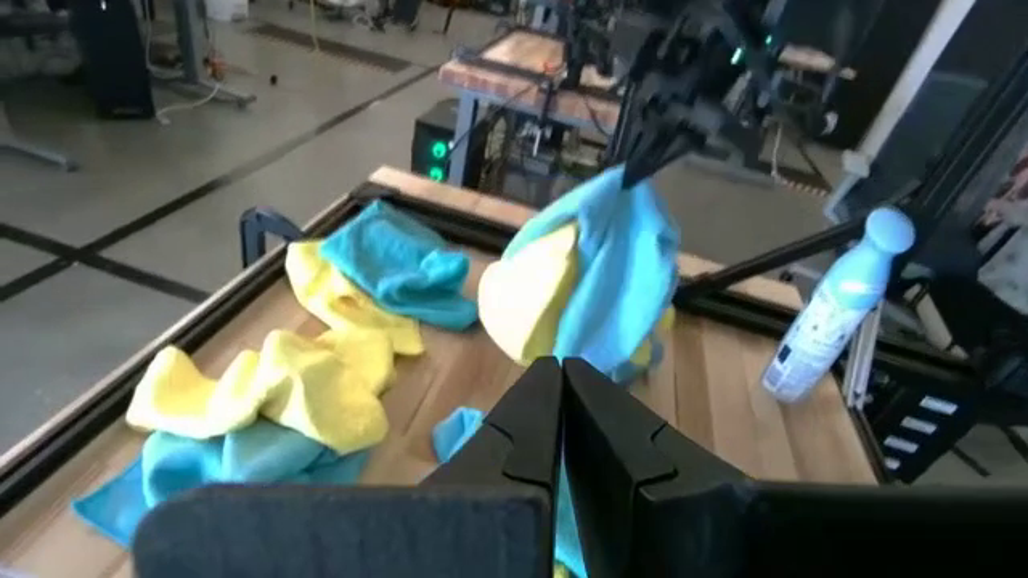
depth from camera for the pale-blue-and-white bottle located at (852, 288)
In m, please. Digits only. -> 0.546
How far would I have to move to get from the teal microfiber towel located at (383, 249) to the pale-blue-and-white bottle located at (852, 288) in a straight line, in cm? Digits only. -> 52.9
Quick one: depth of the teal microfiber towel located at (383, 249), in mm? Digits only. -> 639
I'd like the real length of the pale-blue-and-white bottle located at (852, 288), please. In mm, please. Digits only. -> 245
